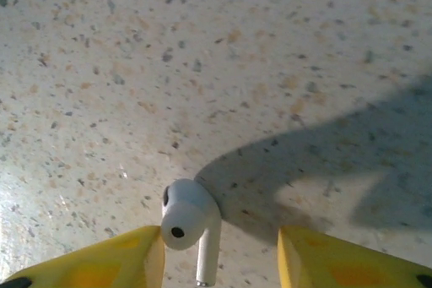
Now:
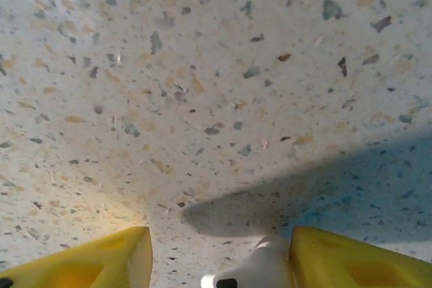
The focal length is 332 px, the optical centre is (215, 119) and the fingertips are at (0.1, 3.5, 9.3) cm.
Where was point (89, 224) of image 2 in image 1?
[118, 194]
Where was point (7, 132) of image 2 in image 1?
[53, 113]
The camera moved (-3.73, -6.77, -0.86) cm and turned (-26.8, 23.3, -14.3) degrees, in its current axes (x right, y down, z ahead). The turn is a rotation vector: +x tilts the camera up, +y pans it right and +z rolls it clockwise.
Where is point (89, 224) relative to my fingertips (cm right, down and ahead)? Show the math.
Same point in image 1: (118, 194)
Lens distortion: small
With the camera's turn undone = (118, 194) rotated by (26.8, -23.3, 14.3) degrees = (-65, -22)
Shift in y = -22 - 224 = -246 px
Pixels from centre = -22 - 119 = -141 px
Depth = (focal length · move down - pixels from centre · move ahead) / shift = (332 · (-6.77) - (-141) · (-0.86)) / (-246) = (-2247.64 - 121.26) / (-246) = -2368.9 / (-246) = 9.6 cm
Right of the camera = (x - centre x) · depth / focal length = (89 - 215) · 9.6 / 332 = -3.6 cm
Down from the camera = (y - centre y) · depth / focal length = (224 - 119) · 9.6 / 332 = 3.0 cm
Offset = (right, down, depth) - fingertips = (-3.6, 3.0, 9.6) - (0.1, 3.5, 9.3) = (-3.7, -0.5, 0.3) cm
Is that point where the fingertips would close? maybe
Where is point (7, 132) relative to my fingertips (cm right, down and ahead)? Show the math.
Same point in image 1: (53, 113)
Lens distortion: small
With the camera's turn undone = (53, 113) rotated by (26.8, -23.3, 14.3) degrees = (-202, -196)
Shift in y = -196 - 132 = -328 px
Pixels from centre = -196 - 119 = -315 px
Depth = (focal length · move down - pixels from centre · move ahead) / shift = (332 · (-6.77) - (-315) · (-0.86)) / (-328) = (-2247.64 - 270.9) / (-328) = -2518.54 / (-328) = 7.7 cm
Right of the camera = (x - centre x) · depth / focal length = (7 - 215) · 7.7 / 332 = -4.8 cm
Down from the camera = (y - centre y) · depth / focal length = (132 - 119) · 7.7 / 332 = 0.3 cm
Offset = (right, down, depth) - fingertips = (-4.8, 0.3, 7.7) - (0.1, 3.5, 9.3) = (-4.9, -3.2, -1.6) cm
Is that point where the fingertips would close? no
